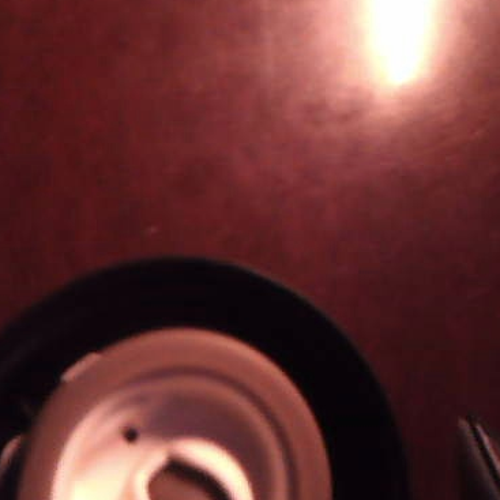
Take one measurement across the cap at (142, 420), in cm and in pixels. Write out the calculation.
Real size ≈ 3.7 cm
Edge pixels: (36, 420), (315, 420)
Size in pixels = 315 - 36 = 279 px
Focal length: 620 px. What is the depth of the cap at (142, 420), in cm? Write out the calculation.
Depth = focal length * real size / size in pixels = 620 * 3.7 / 279 = 8.2 cm
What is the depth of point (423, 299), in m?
0.143
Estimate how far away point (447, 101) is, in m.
0.162
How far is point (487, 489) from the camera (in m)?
0.081
